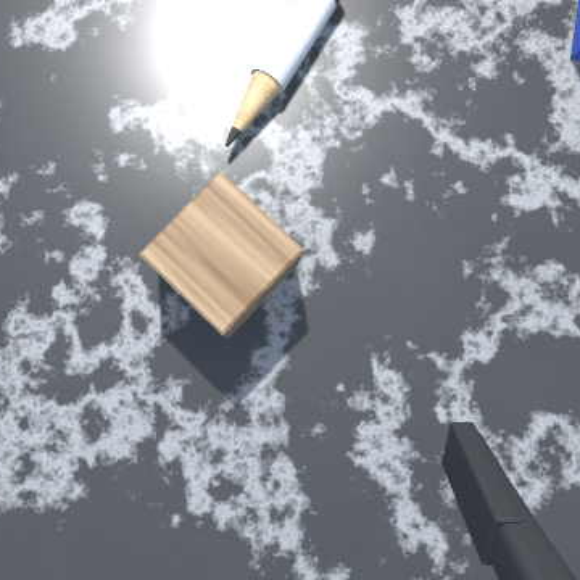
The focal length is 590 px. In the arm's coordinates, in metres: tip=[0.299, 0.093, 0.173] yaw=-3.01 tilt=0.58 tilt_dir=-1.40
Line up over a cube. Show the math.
Cube: pixel (223, 255)
Spot straight below the gripper: (228, 391)
Gap right in the image ~ -0.001 m
Gap up in the image ~ 0.054 m
Image right, in the arm's axes = (cos(yaw), sin(yaw)) = (cos(-3.01), sin(-3.01)) = (-0.991, -0.131)
Image up, in the arm's axes = (-sin(yaw), cos(yaw)) = (0.131, -0.991)
Move = gap right * image right + gap up * image up = -0.001 * (-0.991, -0.131) + 0.054 * (0.131, -0.991) = (0.008, -0.053) m
New position = tip + move = (0.299, 0.093) + (0.008, -0.053) = (0.307, 0.040) m
Length of the move = sqrt(0.008**2 + (-0.053)**2) = 0.054 m
Lined up already (within 0.02 m)? 0.054 >= 0.02, so no
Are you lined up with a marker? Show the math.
Marker: pixel (282, 58)
Spot straight below the gripper: (228, 391)
Gap right in the image ~ 0.022 m
Gap up in the image ~ 0.144 m
Image right, in the arm's axes = (cos(yaw), sin(yaw)) = (cos(-3.01), sin(-3.01)) = (-0.991, -0.131)
Image up, in the arm's axes = (-sin(yaw), cos(yaw)) = (0.131, -0.991)
Move = gap right * image right + gap up * image up = 0.022 * (-0.991, -0.131) + 0.144 * (0.131, -0.991) = (-0.003, -0.146) m
New position = tip + move = (0.299, 0.093) + (-0.003, -0.146) = (0.296, -0.053) m
Length of the move = sqrt((-0.003)**2 + (-0.146)**2) = 0.146 m
Lined up (within 0.02 m)? 0.146 >= 0.02, so no
